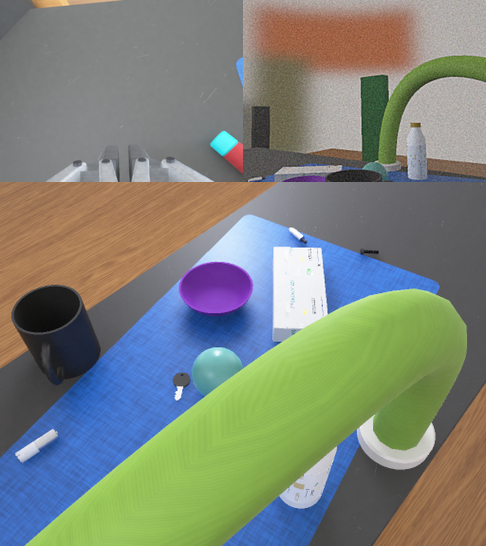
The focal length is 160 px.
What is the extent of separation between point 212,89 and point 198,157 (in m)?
0.070

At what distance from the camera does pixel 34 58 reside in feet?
0.899

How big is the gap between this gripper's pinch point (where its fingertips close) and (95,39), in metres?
0.199

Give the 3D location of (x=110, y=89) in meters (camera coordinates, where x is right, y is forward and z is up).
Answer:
(-0.013, 0.197, 0.003)

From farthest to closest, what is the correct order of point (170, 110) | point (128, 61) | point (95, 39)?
1. point (95, 39)
2. point (128, 61)
3. point (170, 110)

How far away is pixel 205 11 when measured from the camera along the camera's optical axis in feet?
0.759

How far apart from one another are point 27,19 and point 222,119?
416 millimetres

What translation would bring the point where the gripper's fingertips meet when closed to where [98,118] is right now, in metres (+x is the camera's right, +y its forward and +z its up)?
(-0.027, 0.060, 0.021)

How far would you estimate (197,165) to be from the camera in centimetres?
13.1

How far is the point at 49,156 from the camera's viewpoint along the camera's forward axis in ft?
0.550

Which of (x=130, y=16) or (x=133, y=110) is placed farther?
(x=130, y=16)

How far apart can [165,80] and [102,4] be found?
8.84 inches

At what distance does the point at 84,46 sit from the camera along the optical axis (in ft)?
0.847

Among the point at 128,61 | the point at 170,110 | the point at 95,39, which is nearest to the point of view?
the point at 170,110

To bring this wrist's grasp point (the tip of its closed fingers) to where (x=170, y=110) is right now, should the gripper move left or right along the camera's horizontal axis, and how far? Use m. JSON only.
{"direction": "right", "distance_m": 0.047}

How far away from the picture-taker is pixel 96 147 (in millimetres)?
160

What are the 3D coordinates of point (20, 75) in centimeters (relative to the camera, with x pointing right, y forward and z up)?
(-15.9, 25.8, 2.5)

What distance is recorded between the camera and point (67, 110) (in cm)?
19.5

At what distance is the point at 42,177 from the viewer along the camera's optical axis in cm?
15.7

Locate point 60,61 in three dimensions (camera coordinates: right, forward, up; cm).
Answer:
(-9.4, 25.2, 4.6)

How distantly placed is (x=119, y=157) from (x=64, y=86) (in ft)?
0.399

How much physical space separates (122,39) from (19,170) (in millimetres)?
204

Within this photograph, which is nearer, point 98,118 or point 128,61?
point 98,118

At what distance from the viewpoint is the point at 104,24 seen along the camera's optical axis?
279mm

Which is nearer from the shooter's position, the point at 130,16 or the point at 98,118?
the point at 98,118

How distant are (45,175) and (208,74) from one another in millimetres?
194
